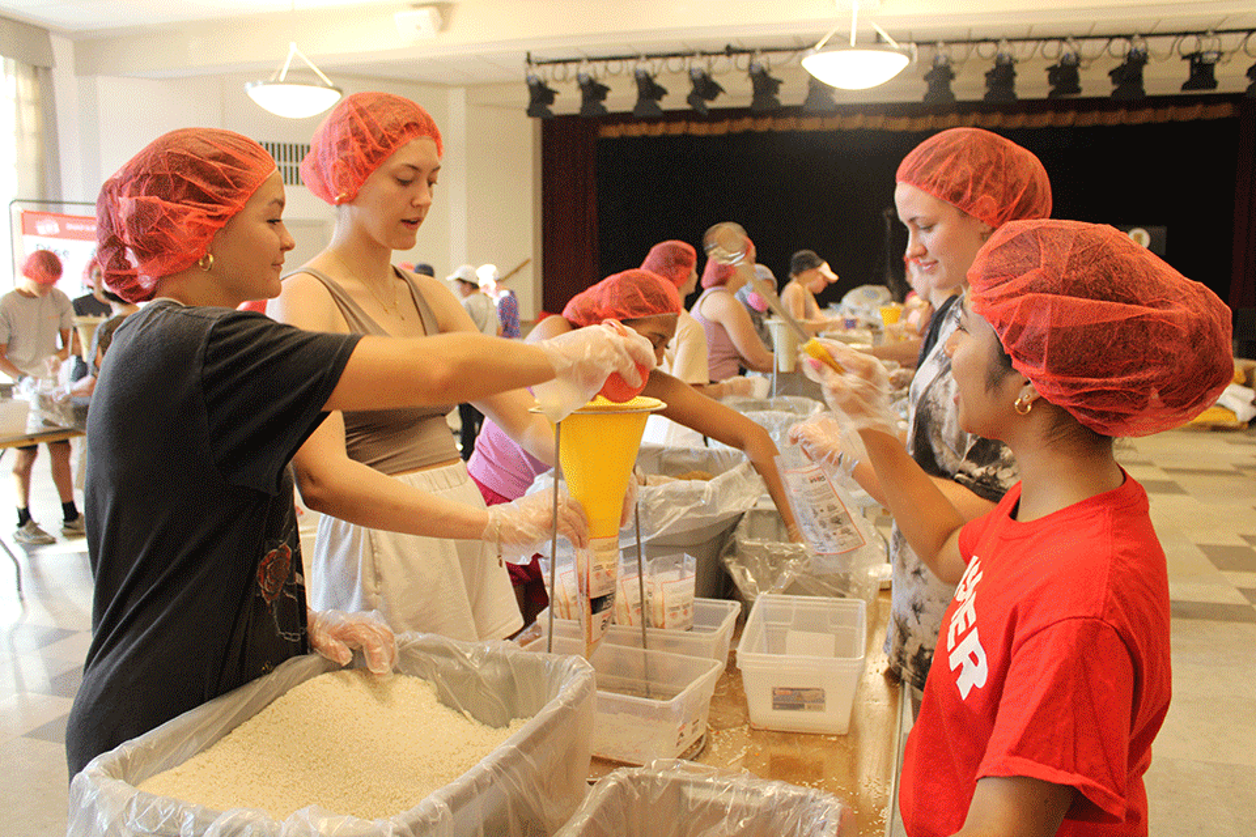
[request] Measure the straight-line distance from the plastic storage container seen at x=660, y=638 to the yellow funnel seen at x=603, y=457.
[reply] Approximately 0.44 meters.
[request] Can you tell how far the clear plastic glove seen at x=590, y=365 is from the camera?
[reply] Approximately 1.60 meters.
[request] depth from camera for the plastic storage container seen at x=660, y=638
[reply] Approximately 2.03 meters.
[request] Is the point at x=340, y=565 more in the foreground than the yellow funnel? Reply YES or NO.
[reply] NO.
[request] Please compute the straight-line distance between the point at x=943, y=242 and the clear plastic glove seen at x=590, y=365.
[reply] Approximately 0.86 meters.
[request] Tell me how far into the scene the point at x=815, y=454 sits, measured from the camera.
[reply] Approximately 1.97 meters.
